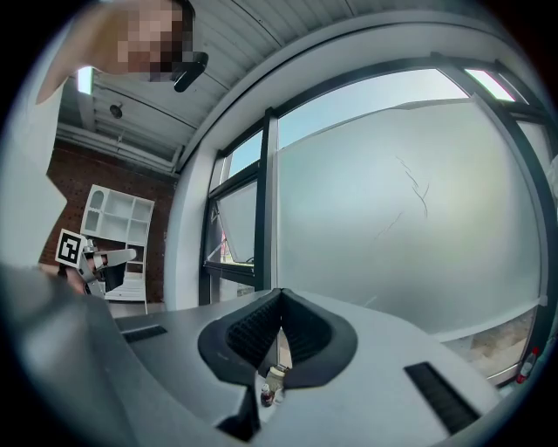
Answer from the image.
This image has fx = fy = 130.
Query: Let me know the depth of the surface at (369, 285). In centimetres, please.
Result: 47.9 cm from the camera.
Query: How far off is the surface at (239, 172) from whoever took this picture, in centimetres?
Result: Maybe 109.1 cm.
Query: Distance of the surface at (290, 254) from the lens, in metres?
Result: The depth is 0.745 m.
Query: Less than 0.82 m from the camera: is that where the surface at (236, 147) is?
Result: no
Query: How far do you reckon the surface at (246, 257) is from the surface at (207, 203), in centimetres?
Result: I get 85.1 cm.
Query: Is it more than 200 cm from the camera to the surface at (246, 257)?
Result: no
